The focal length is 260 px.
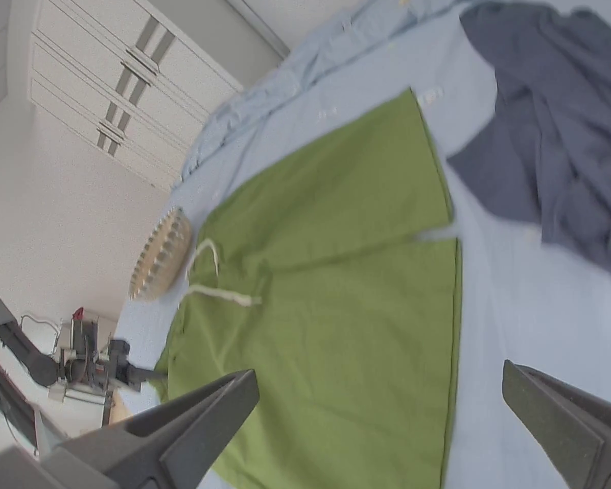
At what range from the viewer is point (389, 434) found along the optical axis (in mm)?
165

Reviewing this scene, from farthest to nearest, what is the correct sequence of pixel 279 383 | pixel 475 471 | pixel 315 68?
pixel 315 68
pixel 279 383
pixel 475 471

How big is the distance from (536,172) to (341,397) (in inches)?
9.88

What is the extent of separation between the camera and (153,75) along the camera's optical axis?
1.342 m

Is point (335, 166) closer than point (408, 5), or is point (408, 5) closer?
point (335, 166)

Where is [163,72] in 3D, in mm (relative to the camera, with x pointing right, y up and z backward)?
(-860, 951, -1317)

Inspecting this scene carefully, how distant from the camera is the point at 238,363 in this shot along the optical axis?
1.008ft

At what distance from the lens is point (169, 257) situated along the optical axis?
59.0cm

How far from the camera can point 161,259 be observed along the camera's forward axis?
0.581 metres

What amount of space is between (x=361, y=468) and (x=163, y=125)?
82.59 inches

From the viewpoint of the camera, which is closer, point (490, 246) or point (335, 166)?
point (490, 246)

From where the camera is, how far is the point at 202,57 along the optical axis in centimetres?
120.9

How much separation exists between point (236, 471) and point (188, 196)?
0.956 meters

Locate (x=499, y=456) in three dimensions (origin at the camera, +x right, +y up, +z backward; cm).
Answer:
(11.1, -13.6, -10.8)

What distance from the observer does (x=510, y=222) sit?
0.545 feet

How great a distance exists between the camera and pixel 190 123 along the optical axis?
1.651m

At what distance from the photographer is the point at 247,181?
1.863ft

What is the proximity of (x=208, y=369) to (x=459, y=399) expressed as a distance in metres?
0.332

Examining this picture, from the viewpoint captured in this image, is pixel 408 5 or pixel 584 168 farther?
pixel 408 5

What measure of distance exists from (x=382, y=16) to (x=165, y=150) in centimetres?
192.3

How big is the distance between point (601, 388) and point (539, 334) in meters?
0.054

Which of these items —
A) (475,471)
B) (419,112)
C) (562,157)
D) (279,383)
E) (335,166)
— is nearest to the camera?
(475,471)

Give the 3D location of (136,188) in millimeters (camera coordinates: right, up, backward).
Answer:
(-1621, 512, -2378)
